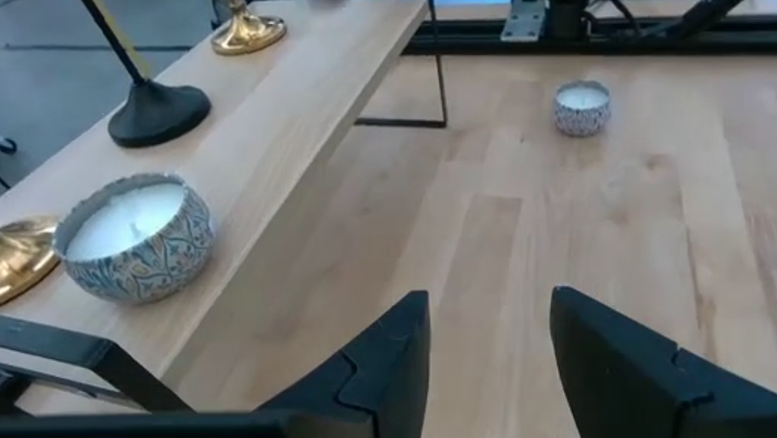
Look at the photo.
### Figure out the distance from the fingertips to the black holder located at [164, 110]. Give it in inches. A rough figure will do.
Something like 12 inches.

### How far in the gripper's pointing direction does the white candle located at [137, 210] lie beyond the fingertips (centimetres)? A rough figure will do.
11 centimetres.

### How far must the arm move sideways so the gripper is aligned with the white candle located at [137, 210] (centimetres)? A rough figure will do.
I'd say 15 centimetres to the left.

